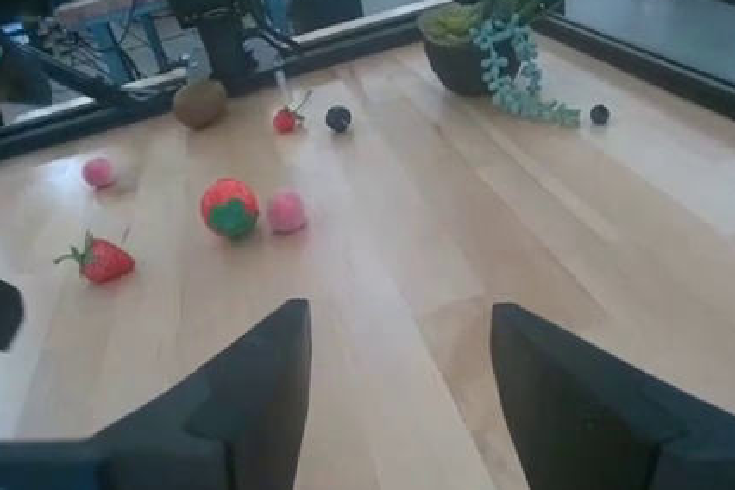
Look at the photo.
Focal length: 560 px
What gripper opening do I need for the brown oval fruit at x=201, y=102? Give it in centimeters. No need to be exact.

Somewhere near 6 cm.

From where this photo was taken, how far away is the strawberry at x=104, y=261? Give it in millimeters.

402 mm or so.

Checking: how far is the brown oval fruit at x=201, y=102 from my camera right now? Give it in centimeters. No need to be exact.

Close to 61 cm.

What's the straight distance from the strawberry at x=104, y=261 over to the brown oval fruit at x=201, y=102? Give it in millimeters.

approx 265 mm

